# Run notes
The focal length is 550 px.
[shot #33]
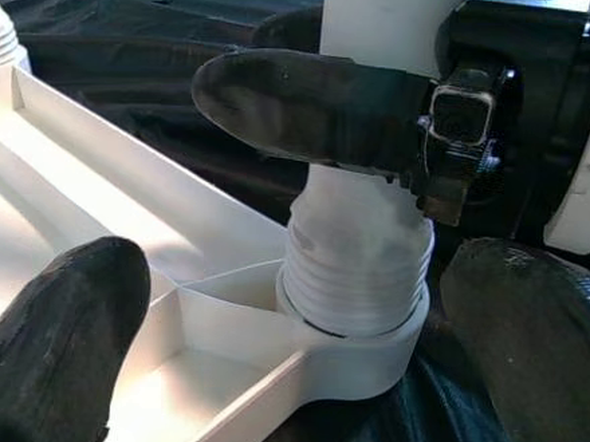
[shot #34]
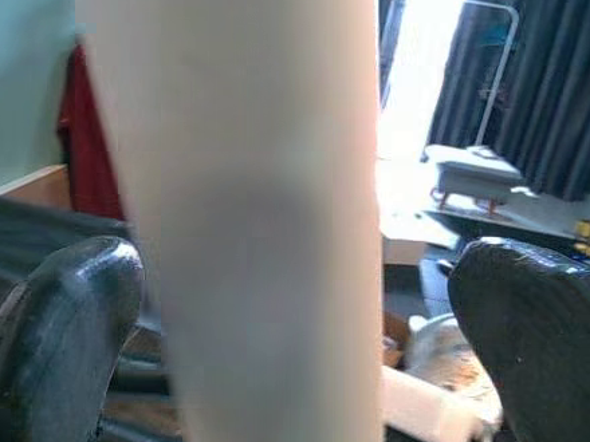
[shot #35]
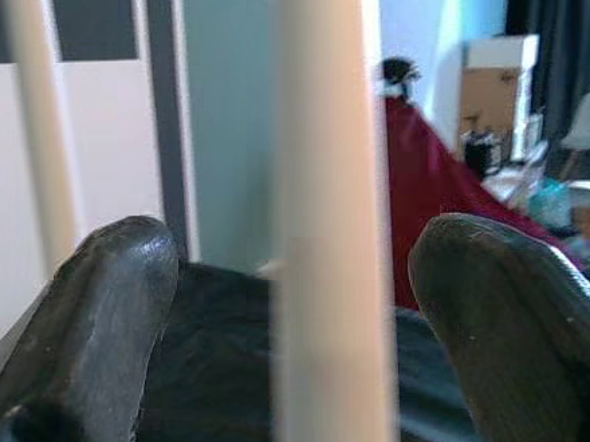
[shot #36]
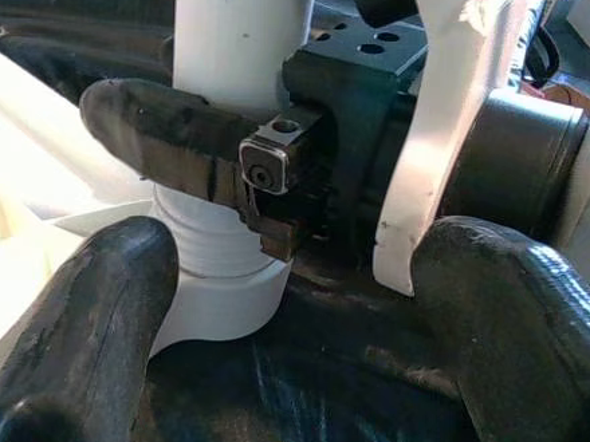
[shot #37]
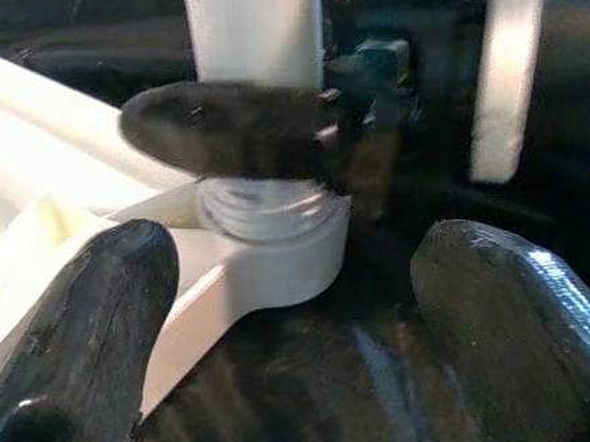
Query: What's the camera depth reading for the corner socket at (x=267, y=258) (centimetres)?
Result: 15 cm.
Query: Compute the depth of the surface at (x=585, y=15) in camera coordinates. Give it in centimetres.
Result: 12 cm.
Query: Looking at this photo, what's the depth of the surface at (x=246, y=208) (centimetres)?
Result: 14 cm.
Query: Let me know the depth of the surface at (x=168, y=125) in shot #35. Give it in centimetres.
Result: 85 cm.
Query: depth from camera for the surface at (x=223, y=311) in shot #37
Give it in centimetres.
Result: 16 cm.
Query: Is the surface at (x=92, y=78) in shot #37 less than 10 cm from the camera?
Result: No.
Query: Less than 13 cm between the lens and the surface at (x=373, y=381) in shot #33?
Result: No.
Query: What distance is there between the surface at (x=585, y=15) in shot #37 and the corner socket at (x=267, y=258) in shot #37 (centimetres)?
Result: 10 cm.
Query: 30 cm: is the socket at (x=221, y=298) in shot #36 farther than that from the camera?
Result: No.
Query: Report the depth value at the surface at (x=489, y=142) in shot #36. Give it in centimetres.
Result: 11 cm.
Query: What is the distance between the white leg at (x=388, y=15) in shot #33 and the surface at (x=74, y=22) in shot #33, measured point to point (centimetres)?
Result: 40 cm.
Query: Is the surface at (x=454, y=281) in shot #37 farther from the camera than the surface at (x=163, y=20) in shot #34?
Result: Yes.
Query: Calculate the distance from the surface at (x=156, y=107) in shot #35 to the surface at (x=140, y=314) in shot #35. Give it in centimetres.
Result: 79 cm.
